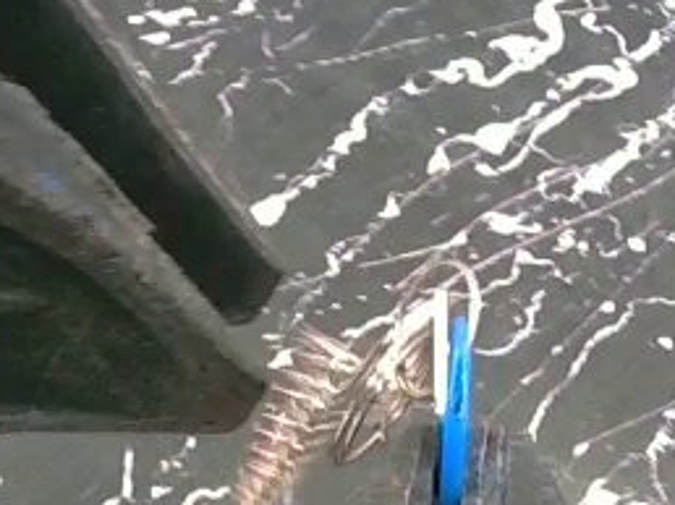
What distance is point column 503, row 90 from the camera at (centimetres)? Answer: It's about 46.9 cm away.
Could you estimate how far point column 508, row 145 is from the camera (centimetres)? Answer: It's 44.8 cm away.
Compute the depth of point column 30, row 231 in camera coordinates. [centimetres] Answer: Around 10.1 cm.
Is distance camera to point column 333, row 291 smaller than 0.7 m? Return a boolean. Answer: True
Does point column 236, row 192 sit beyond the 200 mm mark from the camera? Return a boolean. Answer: True
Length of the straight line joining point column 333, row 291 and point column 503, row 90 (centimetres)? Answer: Best guess: 13.6 cm.
